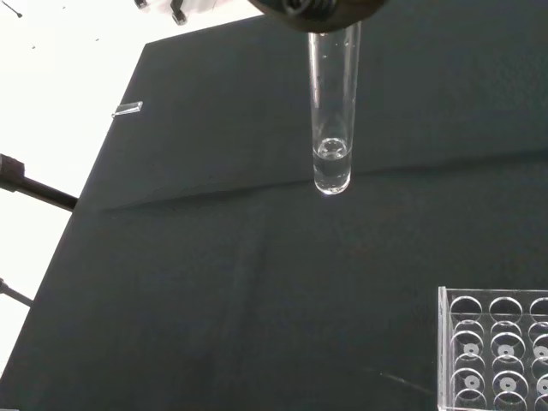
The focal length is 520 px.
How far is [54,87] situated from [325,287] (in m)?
2.061

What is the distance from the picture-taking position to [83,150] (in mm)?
1864

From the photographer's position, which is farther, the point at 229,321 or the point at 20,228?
the point at 20,228

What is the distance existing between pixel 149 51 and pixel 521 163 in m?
0.587

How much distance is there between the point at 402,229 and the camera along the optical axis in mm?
478

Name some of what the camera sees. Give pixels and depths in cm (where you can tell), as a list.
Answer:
- test tube [333, 110]
- rack [496, 350]: 38.1 cm

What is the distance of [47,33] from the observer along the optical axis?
2.527 meters

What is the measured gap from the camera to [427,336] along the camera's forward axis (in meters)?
0.412

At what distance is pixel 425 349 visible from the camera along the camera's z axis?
40.6 centimetres

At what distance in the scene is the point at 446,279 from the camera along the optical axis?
0.435 m

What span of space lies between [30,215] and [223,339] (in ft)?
5.194

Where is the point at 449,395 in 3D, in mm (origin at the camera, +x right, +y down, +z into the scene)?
(110, 121, 338)

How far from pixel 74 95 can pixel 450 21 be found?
180.0 centimetres

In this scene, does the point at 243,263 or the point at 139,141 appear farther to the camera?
the point at 139,141

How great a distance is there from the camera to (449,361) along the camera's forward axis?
0.362 metres

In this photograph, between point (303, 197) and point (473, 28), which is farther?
point (473, 28)

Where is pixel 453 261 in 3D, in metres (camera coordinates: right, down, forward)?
(0.149, 0.047, 0.443)

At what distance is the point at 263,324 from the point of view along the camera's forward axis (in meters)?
0.465
